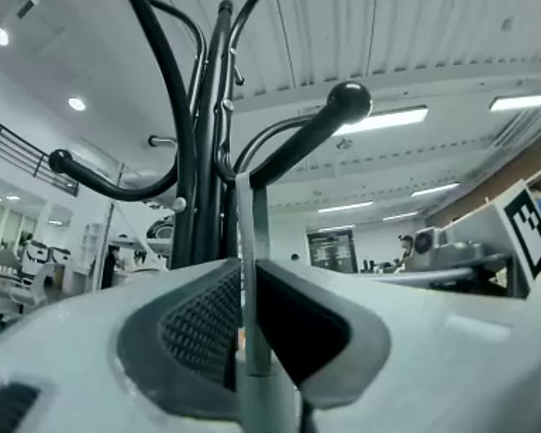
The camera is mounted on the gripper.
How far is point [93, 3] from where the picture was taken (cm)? 71cm
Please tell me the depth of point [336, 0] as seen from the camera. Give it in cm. 97cm
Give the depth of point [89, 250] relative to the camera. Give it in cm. 435cm
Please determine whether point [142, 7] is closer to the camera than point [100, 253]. yes
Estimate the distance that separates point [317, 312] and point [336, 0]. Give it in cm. 180cm
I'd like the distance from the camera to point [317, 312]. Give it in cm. 8cm
